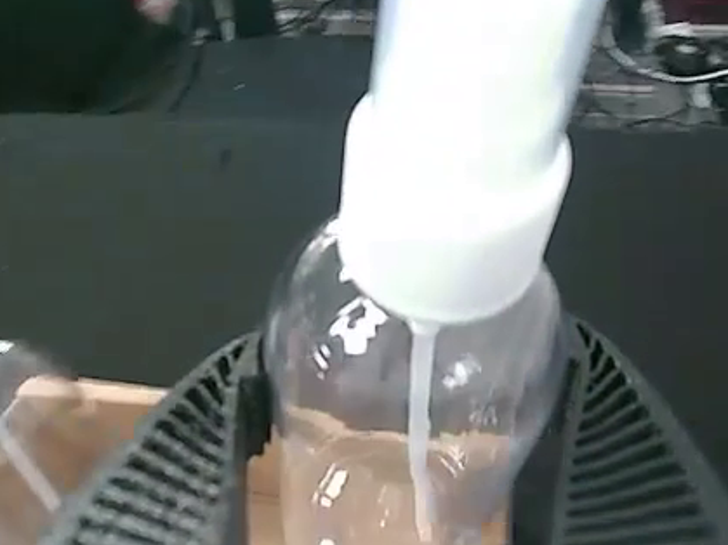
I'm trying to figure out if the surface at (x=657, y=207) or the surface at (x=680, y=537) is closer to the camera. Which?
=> The surface at (x=680, y=537).
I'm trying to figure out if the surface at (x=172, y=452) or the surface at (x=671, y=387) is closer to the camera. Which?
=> The surface at (x=172, y=452).
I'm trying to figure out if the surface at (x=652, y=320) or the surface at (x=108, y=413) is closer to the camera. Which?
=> The surface at (x=108, y=413).
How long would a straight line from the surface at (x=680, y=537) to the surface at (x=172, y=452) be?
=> 6.3 cm.
